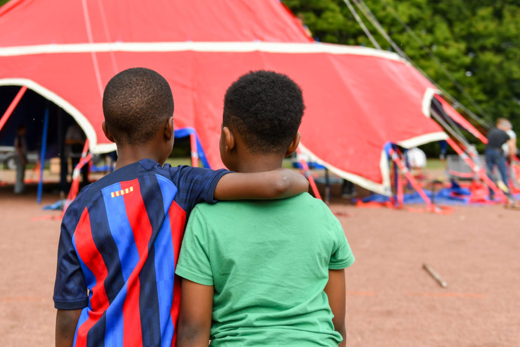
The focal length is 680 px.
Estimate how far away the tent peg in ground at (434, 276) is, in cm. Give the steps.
Edge pixels: (423, 263), (446, 287)
Actual size ~ 26.5 cm
Size in the image = sqrt((446 - 423)**2 + (287 - 263)**2) = 33 px
Depth = focal length * actual size / size in the image = 680 * 26.5 / 33 = 546.1 cm
